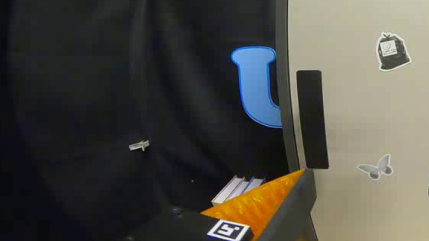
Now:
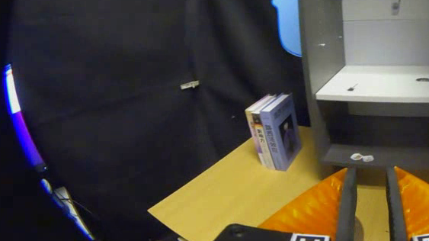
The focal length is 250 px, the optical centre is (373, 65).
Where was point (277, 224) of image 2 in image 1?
on the gripper
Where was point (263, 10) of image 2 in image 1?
[220, 66]
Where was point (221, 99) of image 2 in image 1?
[177, 164]
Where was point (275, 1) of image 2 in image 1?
[236, 55]
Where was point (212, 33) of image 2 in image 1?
[161, 86]
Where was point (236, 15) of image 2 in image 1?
[188, 67]
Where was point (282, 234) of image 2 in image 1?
on the gripper
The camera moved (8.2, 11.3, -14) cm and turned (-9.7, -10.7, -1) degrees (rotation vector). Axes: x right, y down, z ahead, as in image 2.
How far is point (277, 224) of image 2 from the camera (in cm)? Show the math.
Match in image 1: it moves with the camera, so can't triangulate
Depth by eye ~ 7.4 cm
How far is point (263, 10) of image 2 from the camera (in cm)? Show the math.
Match in image 1: (220, 66)
Lens distortion: too large to triangulate
Depth by eye ~ 91.7 cm
